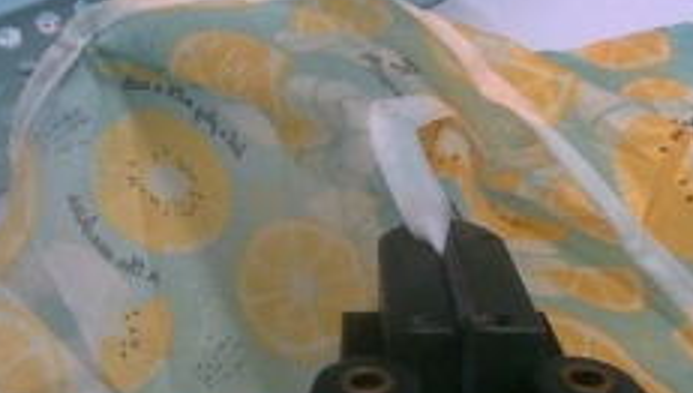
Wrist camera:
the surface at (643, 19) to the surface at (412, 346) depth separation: 25.8 centimetres
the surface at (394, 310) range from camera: 8.5 centimetres
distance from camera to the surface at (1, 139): 27.8 centimetres
